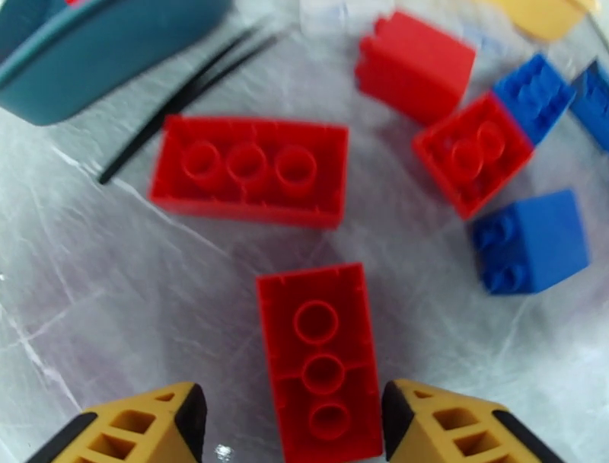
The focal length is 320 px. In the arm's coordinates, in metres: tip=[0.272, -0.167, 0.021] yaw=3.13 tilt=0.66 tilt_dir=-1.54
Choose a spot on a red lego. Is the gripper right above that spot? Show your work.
Red lego: pixel (314, 311)
Where the gripper would land: (303, 396)
Gap right in the picture ≈ 0.003 m
Gap up in the picture ≈ 0.027 m
Picture right, in the arm's axes = (cos(yaw), sin(yaw)) = (cos(3.13), sin(3.13)) = (-1.000, 0.012)
Picture up, in the arm's axes = (-sin(yaw), cos(yaw)) = (-0.012, -1.000)
Move = gap right × picture right + gap up × picture up = 0.003 × (-1.000, 0.012) + 0.027 × (-0.012, -1.000) = (-0.003, -0.027) m
Goal = tip + move = (0.272, -0.167) + (-0.003, -0.027) = (0.269, -0.194) m
Distance to move = √((-0.003)² + (-0.027)²) = 0.027 m
Lined up (within 0.02 m)? 0.027 ≥ 0.02, so no
